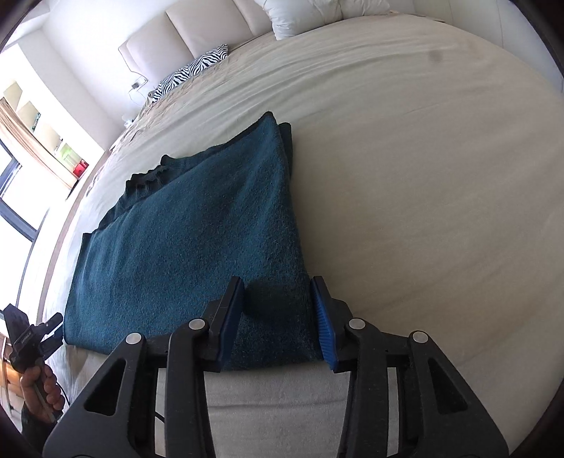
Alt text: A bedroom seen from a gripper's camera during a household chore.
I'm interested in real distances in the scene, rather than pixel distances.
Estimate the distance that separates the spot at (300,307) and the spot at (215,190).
~157 mm

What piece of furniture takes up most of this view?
Bed

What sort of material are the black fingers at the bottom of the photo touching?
Fabric

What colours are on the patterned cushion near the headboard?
Black and white

